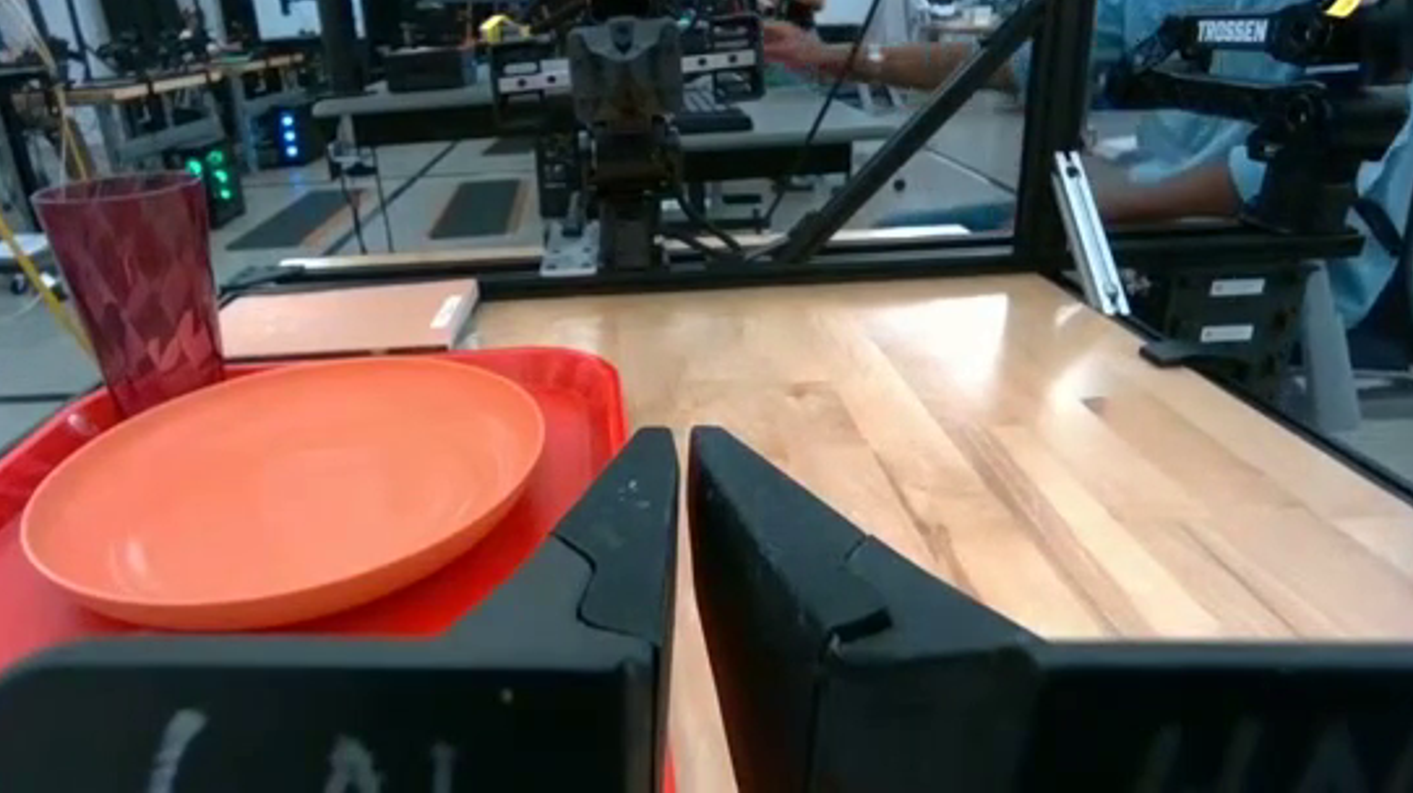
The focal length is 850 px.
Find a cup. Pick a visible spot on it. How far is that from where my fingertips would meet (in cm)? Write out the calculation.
Where the fingertips would meet: at (682, 479), depth: about 11.0 cm
Cup: at (123, 223), depth: about 46.5 cm
Forward = object depth - fingertip depth = 46.5 - 11.0 = 35.5 cm
Right of the fingertips: about -27.6 cm
Down from the fingertips: about -7.9 cm
Straight-line distance = sqrt(forward^2 + right^2 + down^2) = sqrt(35.5^2 + (-27.6)^2 + (-7.9)^2) = 45.7 cm
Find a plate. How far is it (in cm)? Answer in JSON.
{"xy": [264, 504], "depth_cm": 45.6}
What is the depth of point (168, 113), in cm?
459.7
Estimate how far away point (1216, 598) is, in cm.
35.0
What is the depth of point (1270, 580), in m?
0.36
